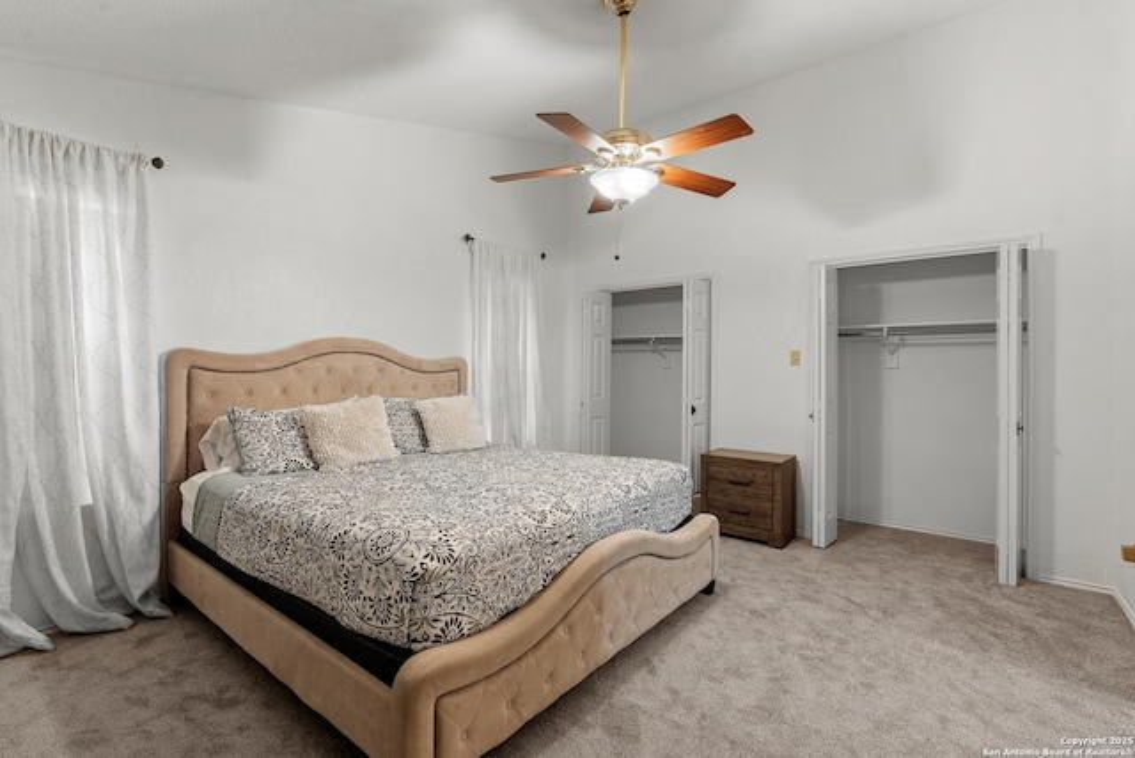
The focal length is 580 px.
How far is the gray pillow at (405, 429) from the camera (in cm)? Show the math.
Endpoints: (396, 397), (413, 453)
Real size: about 36.1 cm
Apparent size = sqrt((413 - 396)^2 + (453 - 397)^2) = 59 px
Distance = focal length * real size / apparent size = 580 * 36.1 / 59 = 354.9 cm
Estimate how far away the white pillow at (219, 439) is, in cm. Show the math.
Endpoints: (223, 414), (223, 470)
Real size: about 29.0 cm
Apparent size = 470 - 414 = 56 px
Distance = focal length * real size / apparent size = 580 * 29.0 / 56 = 300.4 cm
